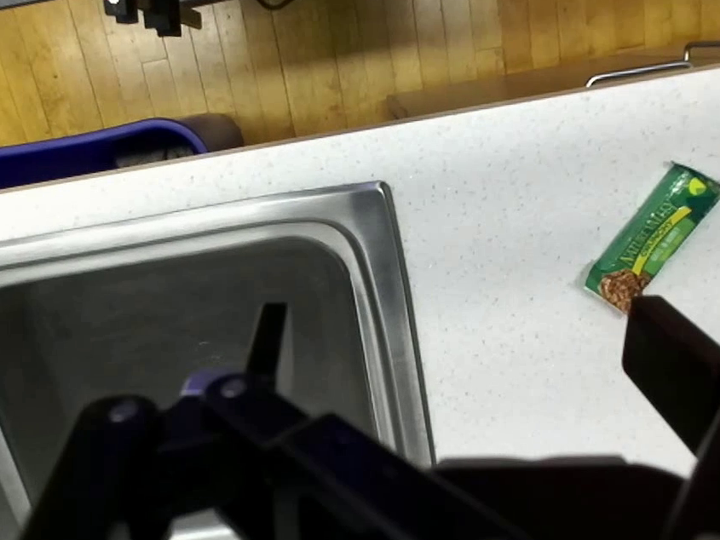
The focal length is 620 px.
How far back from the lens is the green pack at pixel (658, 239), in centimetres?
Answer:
52.1 cm
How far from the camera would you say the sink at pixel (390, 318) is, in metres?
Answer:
0.560 m
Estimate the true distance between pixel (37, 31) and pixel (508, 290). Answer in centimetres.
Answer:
121.2 cm
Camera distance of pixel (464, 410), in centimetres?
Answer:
59.4 cm
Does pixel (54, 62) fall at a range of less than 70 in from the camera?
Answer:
yes
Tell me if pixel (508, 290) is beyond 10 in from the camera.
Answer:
yes
